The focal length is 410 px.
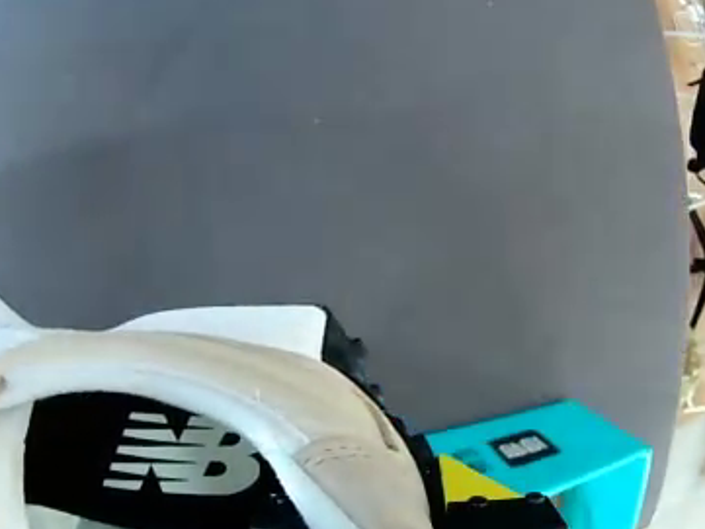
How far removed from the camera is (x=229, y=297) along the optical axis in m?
0.362

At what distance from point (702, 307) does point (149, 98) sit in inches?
73.75

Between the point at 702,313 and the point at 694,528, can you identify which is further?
the point at 694,528

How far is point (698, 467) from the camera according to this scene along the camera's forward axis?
1.481 meters

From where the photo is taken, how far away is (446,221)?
384 millimetres

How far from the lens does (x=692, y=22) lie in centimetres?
123.4

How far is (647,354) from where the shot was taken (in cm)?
43.7

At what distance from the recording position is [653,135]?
414mm

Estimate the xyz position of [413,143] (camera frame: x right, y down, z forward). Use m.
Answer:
(0.054, -0.114, 0.375)

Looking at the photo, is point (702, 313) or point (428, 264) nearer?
point (428, 264)

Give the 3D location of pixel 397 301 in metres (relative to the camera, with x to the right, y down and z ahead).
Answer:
(0.042, 0.035, 0.383)

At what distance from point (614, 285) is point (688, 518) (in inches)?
99.96

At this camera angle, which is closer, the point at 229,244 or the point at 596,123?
the point at 229,244

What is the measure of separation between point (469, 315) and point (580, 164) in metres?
0.214

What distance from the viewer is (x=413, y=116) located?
1.222 feet

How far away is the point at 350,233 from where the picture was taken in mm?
373

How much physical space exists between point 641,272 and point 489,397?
25.5 cm
